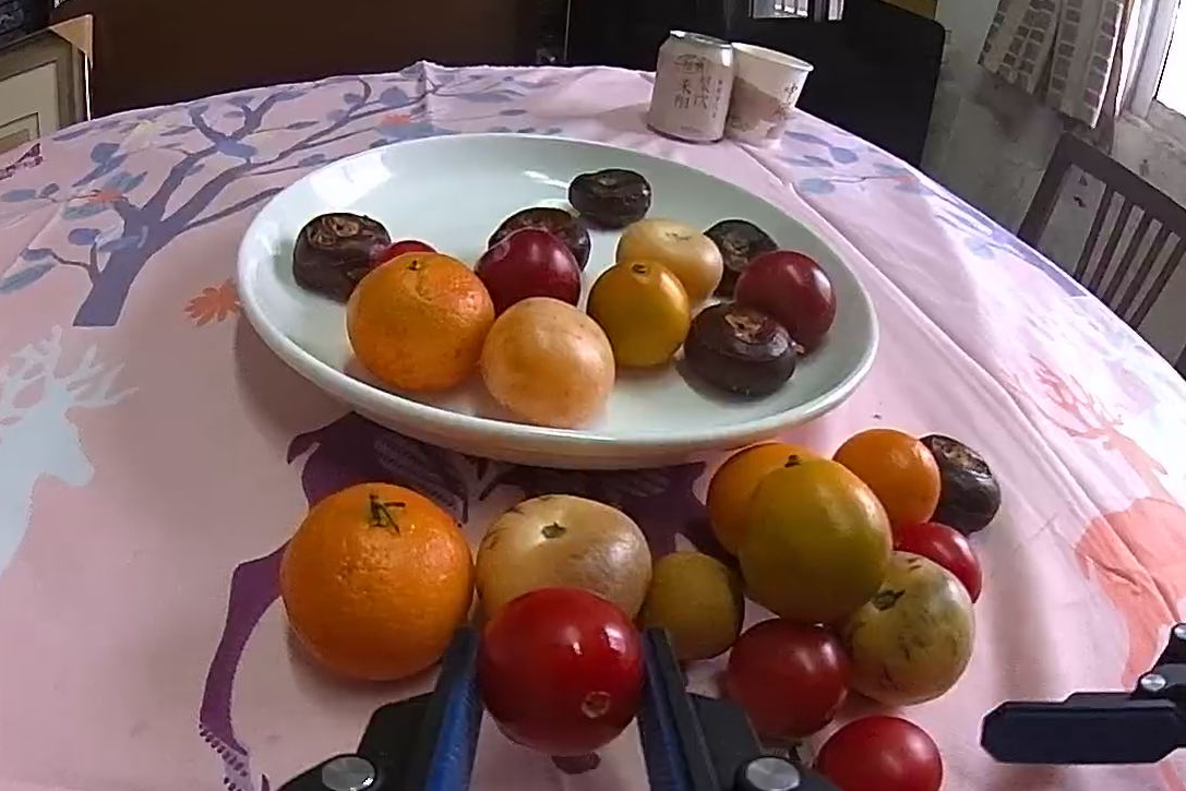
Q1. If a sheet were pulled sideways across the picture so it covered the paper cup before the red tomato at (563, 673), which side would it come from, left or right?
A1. right

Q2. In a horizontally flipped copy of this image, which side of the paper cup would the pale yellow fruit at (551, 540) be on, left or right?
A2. right

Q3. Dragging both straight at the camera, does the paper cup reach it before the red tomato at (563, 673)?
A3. no

